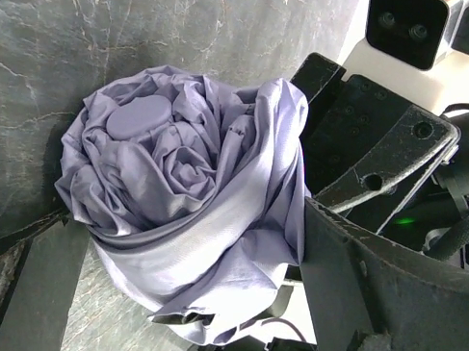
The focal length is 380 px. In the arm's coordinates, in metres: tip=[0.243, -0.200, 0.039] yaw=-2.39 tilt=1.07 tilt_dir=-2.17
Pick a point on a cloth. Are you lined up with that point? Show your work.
Cloth: at (190, 204)
Going straight down, the gripper lands at: (111, 179)
Error right in the image: about -0.022 m, ignoring height (the point only appears right of the landing spot because of the viewpoint)
Error up in the image: about 0.029 m, ignoring height (the point only appears below the landing spot because of the viewpoint)
Image right, in the arm's axes = (cos(yaw), sin(yaw)) = (cos(-2.39), sin(-2.39)) = (-0.731, -0.683)
Image up, in the arm's axes = (-sin(yaw), cos(yaw)) = (0.683, -0.731)
Move = error right * image right + error up * image up = -0.022 * (-0.731, -0.683) + 0.029 * (0.683, -0.731) = (0.036, -0.006) m
New position = tip + move = (0.243, -0.200) + (0.036, -0.006) = (0.279, -0.206) m
Length of the move = sqrt(0.036^2 + (-0.006)^2) = 0.036 m
Lined up (within 0.02 m)? 0.036 >= 0.02, so no
